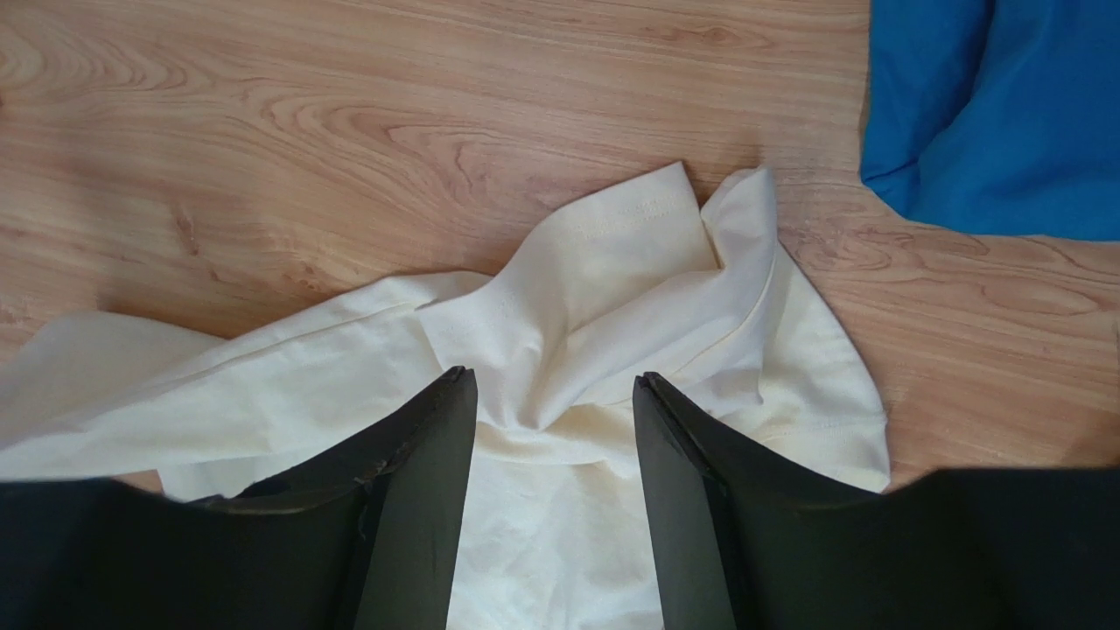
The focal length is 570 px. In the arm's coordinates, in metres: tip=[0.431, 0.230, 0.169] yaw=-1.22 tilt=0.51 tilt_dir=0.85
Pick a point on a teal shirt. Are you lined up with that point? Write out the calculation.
Teal shirt: pixel (999, 106)
Where the gripper would land: (631, 223)
Gap right in the picture ≈ 0.126 m
Gap up in the picture ≈ 0.062 m
Picture right, in the arm's axes = (cos(yaw), sin(yaw)) = (cos(-1.22), sin(-1.22)) = (0.344, -0.939)
Picture up, in the arm's axes = (-sin(yaw), cos(yaw)) = (0.939, 0.344)
Move = gap right × picture right + gap up × picture up = 0.126 × (0.344, -0.939) + 0.062 × (0.939, 0.344) = (0.102, -0.097) m
New position = tip + move = (0.431, 0.230) + (0.102, -0.097) = (0.533, 0.133) m
Length of the move = √(0.102² + (-0.097)²) = 0.141 m
Lined up (within 0.02 m)? 0.141 ≥ 0.02, so no
